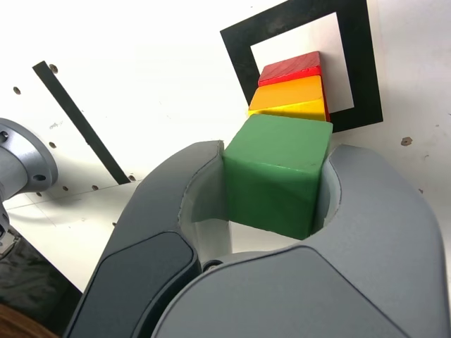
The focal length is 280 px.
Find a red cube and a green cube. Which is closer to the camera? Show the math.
Red cube: at (293, 69), depth ~ 17.7 cm
Green cube: at (279, 173), depth ~ 10.4 cm
Depths: 10.4 < 17.7
Closer to the camera: green cube
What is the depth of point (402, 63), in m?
0.19
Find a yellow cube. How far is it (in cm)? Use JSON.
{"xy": [293, 97], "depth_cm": 14.6}
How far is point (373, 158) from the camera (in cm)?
9.2
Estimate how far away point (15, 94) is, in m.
0.29
